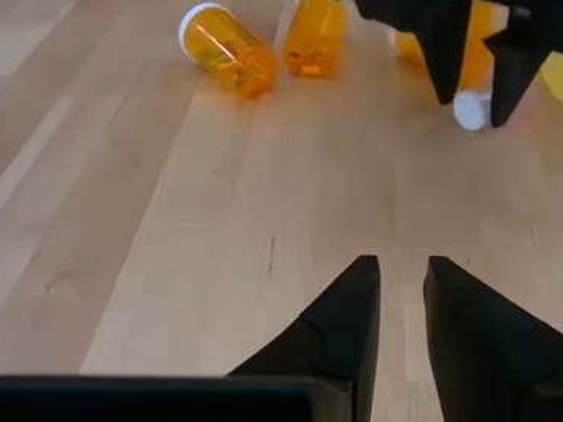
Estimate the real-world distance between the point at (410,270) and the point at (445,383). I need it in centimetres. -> roughly 17.1 cm
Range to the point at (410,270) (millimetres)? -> Estimated at 251 mm.
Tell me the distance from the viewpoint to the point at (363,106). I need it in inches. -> About 13.9 in from the camera.
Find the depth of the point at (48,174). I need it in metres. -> About 0.323 m from the camera.
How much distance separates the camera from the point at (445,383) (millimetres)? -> That's 85 mm.
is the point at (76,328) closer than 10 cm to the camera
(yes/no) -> no
